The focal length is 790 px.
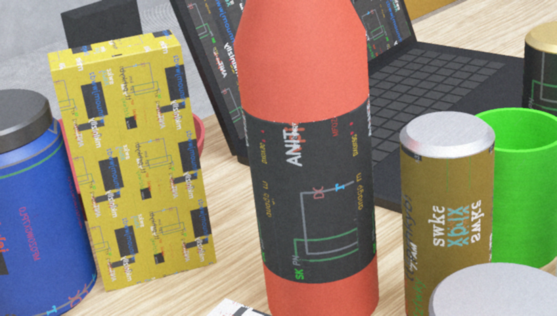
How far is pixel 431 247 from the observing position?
0.46 meters

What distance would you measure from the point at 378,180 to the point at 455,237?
20.0 centimetres

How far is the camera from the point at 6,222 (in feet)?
1.64

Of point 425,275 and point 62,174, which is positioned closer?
point 425,275

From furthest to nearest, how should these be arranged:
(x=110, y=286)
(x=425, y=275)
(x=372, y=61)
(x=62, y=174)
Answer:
1. (x=372, y=61)
2. (x=110, y=286)
3. (x=62, y=174)
4. (x=425, y=275)

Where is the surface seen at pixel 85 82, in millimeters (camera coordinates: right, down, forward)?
(-122, -47, 499)

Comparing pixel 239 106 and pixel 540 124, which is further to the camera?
pixel 239 106

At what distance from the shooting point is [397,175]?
65.2 cm

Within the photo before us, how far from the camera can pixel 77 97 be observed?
0.50m

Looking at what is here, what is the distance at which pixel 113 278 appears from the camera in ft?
1.85

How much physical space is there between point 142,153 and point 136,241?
68 mm

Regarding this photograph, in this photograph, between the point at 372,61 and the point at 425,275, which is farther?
the point at 372,61

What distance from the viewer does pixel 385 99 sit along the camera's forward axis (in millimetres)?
784

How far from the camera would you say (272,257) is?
494mm

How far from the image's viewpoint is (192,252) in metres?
0.58

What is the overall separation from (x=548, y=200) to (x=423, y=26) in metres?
0.52

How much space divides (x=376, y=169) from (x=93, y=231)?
0.24 meters

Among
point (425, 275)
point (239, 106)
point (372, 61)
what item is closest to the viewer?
point (425, 275)

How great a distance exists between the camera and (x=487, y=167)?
43.8 centimetres

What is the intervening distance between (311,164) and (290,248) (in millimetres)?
61

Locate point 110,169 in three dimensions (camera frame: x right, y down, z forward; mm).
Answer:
(-112, 8, 529)

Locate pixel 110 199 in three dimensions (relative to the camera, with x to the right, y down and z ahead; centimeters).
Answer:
(-11.4, 2.8, 53.8)

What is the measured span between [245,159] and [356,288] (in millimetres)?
243
